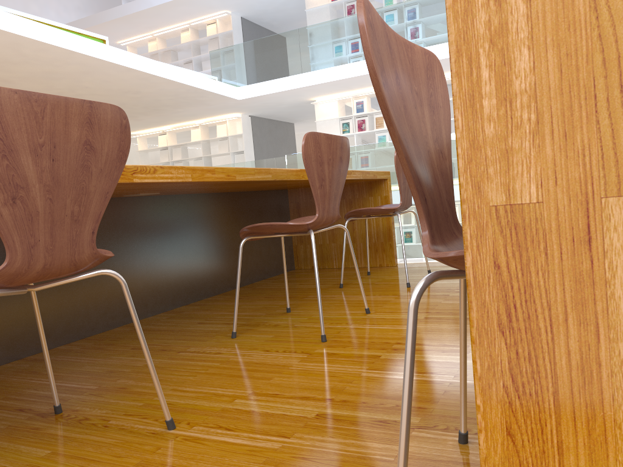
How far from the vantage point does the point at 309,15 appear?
9988mm

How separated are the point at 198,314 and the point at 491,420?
2.27 metres

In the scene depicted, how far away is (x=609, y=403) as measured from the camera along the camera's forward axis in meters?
0.25

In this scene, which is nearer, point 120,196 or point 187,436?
point 187,436

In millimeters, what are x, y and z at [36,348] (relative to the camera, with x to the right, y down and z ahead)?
(-1005, 421, 1969)

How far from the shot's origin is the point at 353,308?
2257 millimetres

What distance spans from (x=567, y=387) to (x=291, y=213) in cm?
347

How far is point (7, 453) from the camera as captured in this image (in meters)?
1.12

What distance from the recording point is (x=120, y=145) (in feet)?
3.60

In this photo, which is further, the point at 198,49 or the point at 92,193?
the point at 198,49

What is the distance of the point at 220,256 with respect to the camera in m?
2.99

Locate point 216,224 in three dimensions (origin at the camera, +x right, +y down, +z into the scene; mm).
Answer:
(-524, -49, 2972)

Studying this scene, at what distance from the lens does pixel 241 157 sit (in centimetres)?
1104

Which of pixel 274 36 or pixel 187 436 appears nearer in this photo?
pixel 187 436

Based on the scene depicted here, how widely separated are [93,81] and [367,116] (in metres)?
4.64

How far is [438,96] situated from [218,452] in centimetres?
77

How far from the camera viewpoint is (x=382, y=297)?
8.00 feet

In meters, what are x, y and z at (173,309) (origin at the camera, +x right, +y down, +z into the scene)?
(-0.67, 0.37, 2.62)

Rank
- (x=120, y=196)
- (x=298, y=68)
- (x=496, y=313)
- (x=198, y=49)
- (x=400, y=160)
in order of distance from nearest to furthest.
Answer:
(x=496, y=313) → (x=400, y=160) → (x=120, y=196) → (x=298, y=68) → (x=198, y=49)

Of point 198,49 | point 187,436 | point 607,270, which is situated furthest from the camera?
point 198,49

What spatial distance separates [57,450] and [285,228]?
0.97 m

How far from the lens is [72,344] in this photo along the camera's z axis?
2.07 metres

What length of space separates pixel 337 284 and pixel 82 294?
1310 mm
